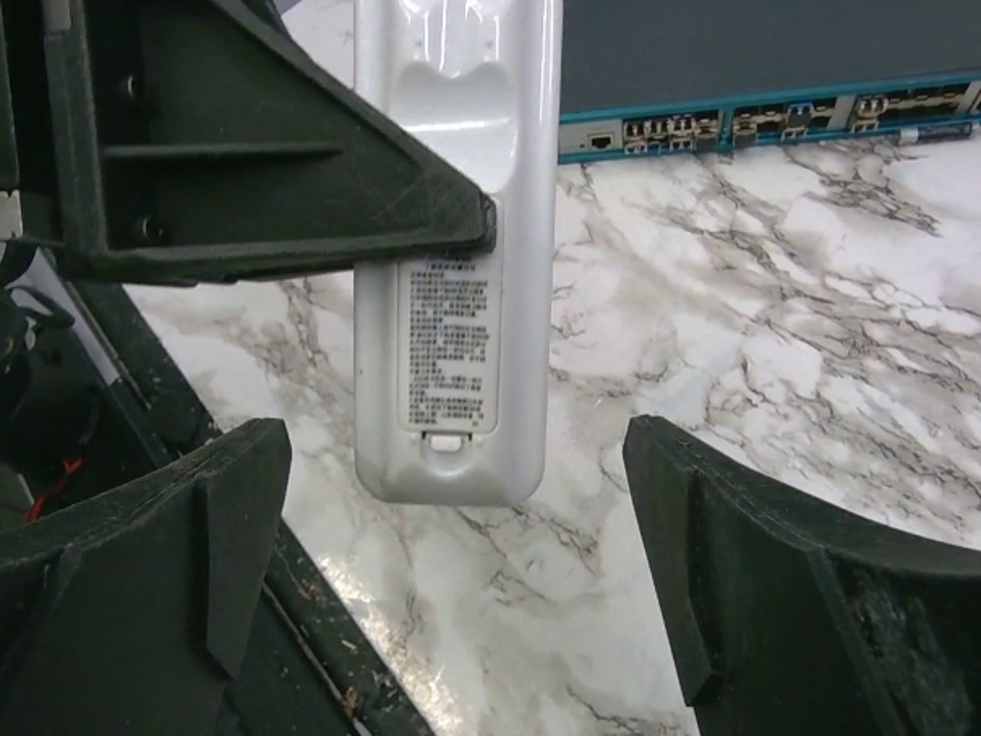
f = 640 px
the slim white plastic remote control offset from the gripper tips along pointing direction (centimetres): 6
